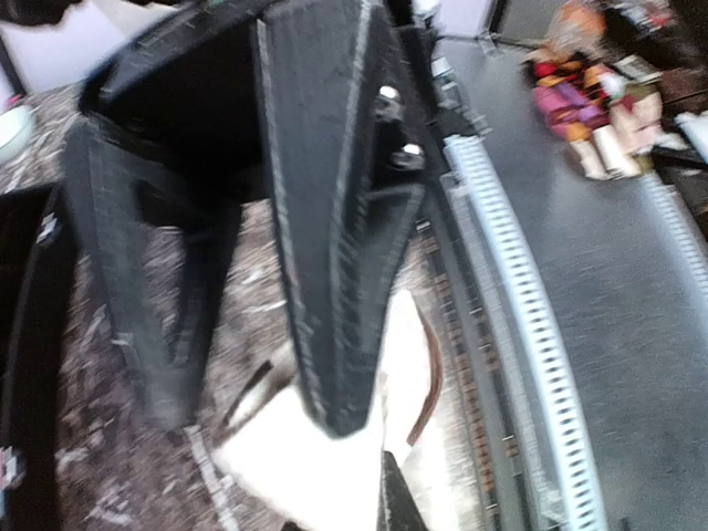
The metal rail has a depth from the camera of 0.295m.
